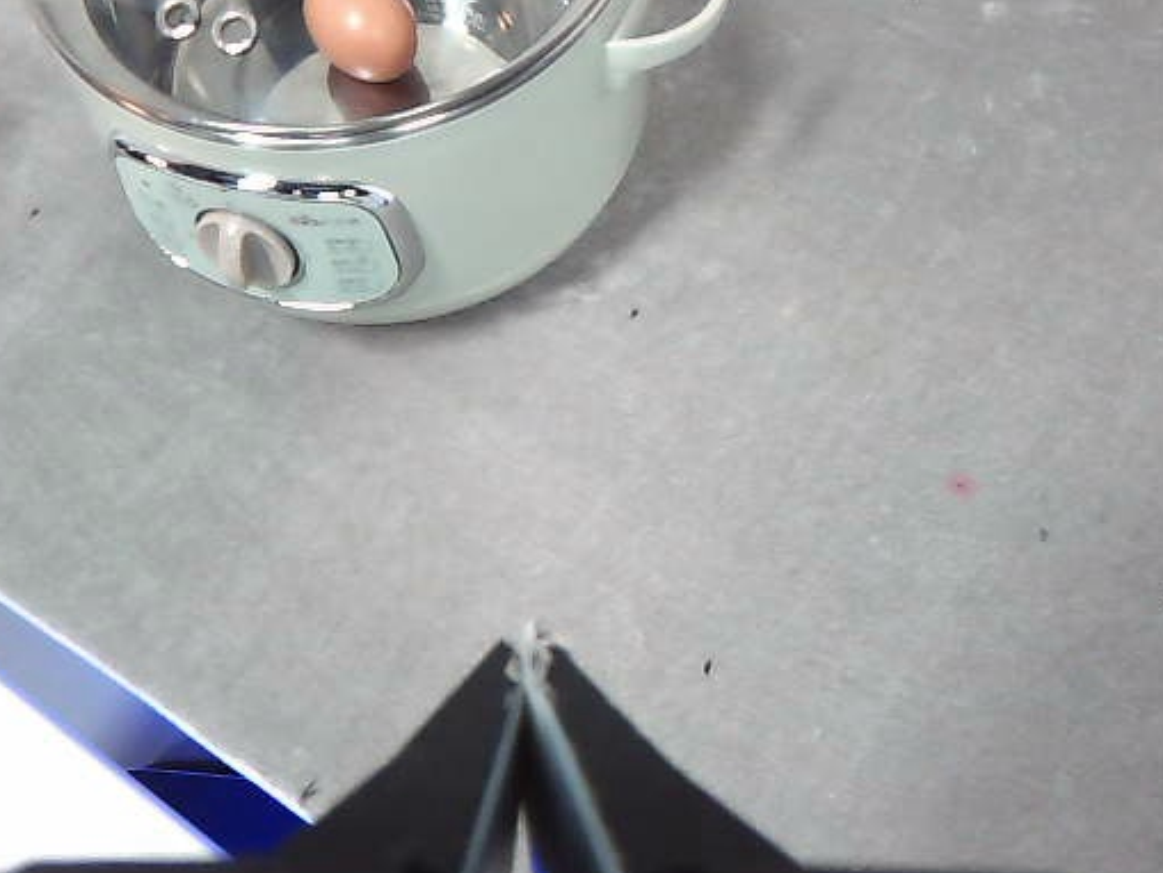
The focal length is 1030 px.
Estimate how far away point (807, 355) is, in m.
0.458
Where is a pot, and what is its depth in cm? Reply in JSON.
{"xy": [332, 195], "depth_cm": 36.6}
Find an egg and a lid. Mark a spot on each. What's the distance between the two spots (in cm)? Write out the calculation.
Egg: pixel (359, 12), depth ≈ 42.4 cm
Lid: pixel (177, 17), depth ≈ 44.8 cm
Difference across the image ≈ 8.3 cm
Depth difference = 44.8 - 42.4 = 2.4 cm
Distance = √(difference across the image² + depth difference²) = √(8.3² + 2.4²) = 8.6 cm
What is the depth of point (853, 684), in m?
0.401
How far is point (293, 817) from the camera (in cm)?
39.3
